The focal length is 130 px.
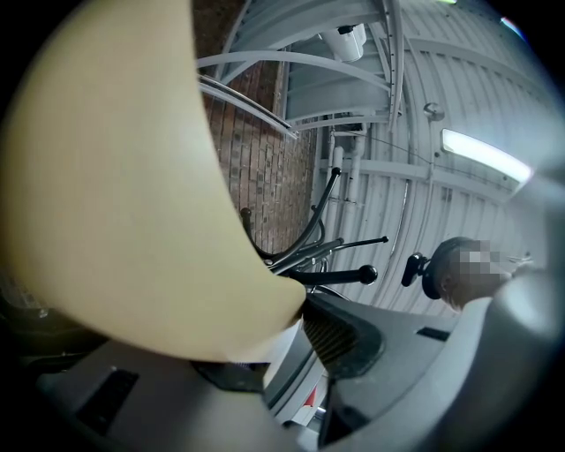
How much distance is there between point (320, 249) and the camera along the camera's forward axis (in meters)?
0.31

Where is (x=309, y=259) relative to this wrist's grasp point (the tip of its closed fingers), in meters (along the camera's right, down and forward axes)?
(0.040, 0.005, 0.139)

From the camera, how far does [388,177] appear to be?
3.917 ft

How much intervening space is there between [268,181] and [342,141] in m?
1.04

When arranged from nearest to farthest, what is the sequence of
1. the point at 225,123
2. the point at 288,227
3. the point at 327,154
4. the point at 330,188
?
the point at 330,188, the point at 225,123, the point at 288,227, the point at 327,154

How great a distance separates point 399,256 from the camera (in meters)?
1.23

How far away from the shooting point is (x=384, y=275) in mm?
1358

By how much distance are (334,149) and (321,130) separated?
0.40 meters

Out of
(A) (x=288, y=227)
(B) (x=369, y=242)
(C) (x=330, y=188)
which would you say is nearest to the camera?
(C) (x=330, y=188)

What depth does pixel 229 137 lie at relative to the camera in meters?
0.54

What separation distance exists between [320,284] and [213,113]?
72.9 centimetres

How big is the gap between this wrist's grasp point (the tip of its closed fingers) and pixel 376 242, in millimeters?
378

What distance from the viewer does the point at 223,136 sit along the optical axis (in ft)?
1.68

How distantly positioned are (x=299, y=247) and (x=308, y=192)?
117.0cm

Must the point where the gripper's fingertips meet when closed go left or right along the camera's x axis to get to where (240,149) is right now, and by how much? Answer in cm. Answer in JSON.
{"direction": "left", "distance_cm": 23.0}

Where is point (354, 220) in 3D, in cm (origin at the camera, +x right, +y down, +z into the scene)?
(84.2, -9.9, 149.5)

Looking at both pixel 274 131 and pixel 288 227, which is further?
pixel 288 227

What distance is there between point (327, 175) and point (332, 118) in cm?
58.8

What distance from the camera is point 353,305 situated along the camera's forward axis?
2.71 inches

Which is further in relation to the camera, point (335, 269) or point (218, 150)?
point (335, 269)

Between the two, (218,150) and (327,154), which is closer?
(218,150)

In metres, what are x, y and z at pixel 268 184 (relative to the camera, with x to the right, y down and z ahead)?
(-0.099, -0.280, 0.829)

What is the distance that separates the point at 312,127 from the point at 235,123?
0.42 metres

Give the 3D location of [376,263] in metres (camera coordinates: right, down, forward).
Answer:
(1.116, 0.425, 1.404)

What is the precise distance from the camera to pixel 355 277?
0.13 metres

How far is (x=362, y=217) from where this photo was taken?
1437 mm

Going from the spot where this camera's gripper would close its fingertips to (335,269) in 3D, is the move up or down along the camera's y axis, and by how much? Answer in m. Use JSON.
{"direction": "down", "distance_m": 0.400}
